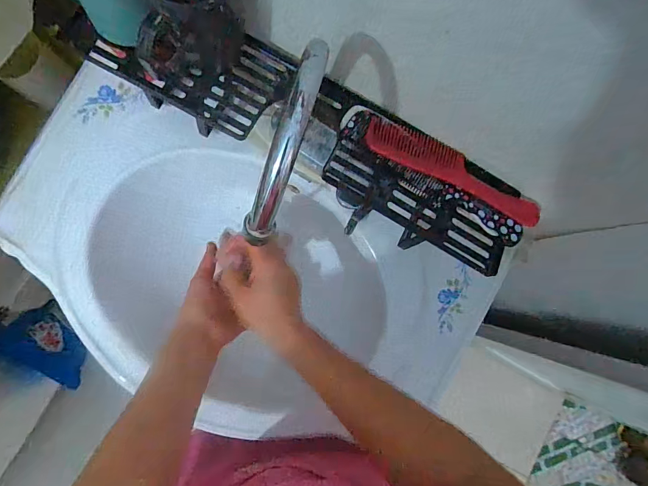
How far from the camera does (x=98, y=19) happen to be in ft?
1.14

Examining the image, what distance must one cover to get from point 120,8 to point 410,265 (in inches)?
16.75

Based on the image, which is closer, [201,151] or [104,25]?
[104,25]

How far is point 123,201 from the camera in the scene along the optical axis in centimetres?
47.2

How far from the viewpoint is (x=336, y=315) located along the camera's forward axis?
22.18 inches

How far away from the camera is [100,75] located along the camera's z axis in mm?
463

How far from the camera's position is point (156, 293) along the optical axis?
490 mm

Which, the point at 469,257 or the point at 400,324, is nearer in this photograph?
the point at 469,257

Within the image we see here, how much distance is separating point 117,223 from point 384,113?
34.9 centimetres

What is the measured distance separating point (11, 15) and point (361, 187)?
0.39 m

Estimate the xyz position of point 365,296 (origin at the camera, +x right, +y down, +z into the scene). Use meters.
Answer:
(0.057, 0.075, 0.533)

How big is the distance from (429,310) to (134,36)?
0.46 metres

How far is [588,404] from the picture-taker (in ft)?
4.84

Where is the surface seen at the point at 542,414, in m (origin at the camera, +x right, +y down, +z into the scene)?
(0.776, 0.607, 1.375)

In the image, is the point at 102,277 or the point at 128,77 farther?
the point at 102,277

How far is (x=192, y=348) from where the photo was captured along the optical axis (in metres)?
0.39

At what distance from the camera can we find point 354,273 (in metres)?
0.55

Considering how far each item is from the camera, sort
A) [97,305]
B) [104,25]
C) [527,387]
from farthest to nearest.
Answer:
[527,387], [97,305], [104,25]

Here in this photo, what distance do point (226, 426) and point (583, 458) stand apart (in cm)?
156.1

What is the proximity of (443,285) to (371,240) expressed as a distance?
0.374 feet

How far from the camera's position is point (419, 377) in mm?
504

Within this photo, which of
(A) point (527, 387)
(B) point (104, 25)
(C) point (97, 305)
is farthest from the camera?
(A) point (527, 387)

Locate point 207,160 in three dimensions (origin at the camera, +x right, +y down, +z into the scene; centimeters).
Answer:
(-15.0, -10.7, 48.9)
